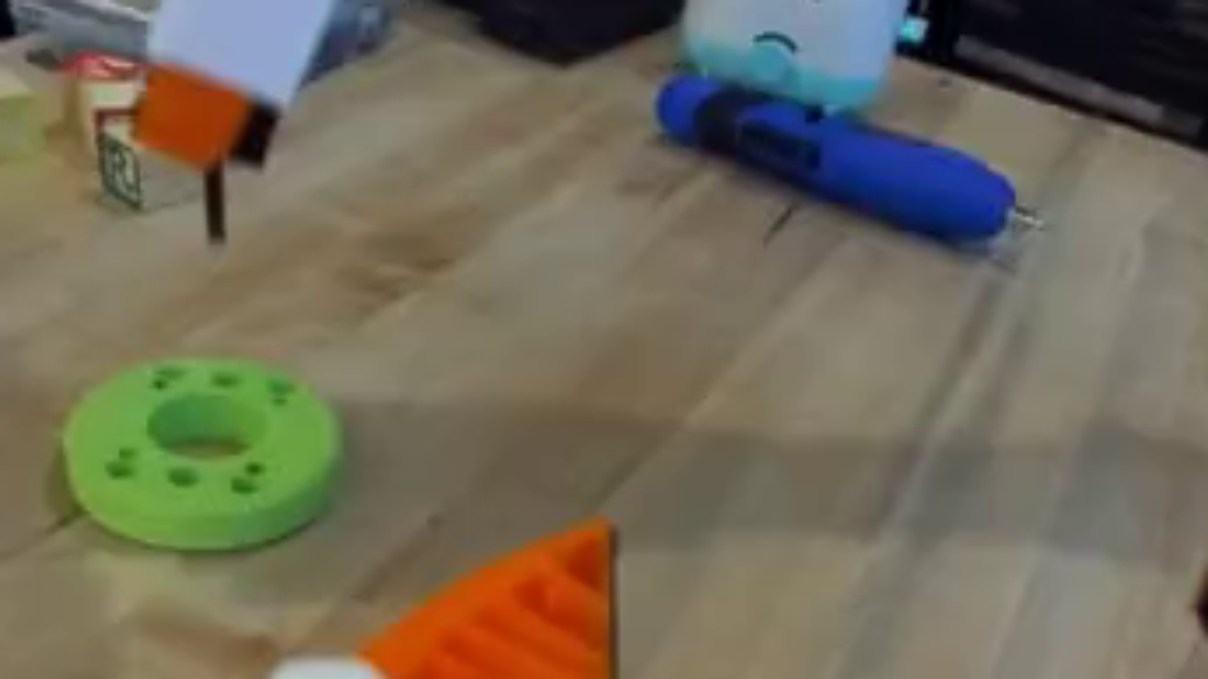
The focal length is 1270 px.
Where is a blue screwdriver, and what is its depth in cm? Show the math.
Pixel: (891, 176)
Endpoints: (661, 99), (1013, 216)
Size in pixels = √((1013 − 661)² + (216 − 99)²) = 371 px
Actual size ≈ 20.4 cm
Distance = focal length × actual size ÷ size in pixels = 1270 × 20.4 ÷ 371 = 69.8 cm
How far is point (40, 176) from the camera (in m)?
0.583
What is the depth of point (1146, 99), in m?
1.711
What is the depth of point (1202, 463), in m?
0.550
